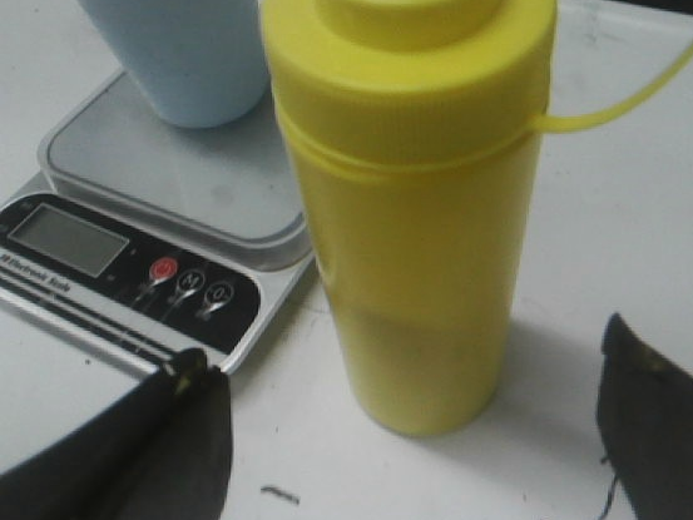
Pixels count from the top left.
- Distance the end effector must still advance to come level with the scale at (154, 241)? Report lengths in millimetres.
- 153 millimetres
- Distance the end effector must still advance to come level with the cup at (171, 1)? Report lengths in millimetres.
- 144 millimetres
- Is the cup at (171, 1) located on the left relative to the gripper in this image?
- yes
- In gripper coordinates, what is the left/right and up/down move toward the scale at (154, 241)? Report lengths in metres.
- left 0.111 metres, down 0.034 metres
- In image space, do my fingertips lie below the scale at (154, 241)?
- yes
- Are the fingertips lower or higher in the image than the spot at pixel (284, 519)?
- higher
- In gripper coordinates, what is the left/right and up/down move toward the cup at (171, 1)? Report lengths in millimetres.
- left 87 millimetres, up 66 millimetres
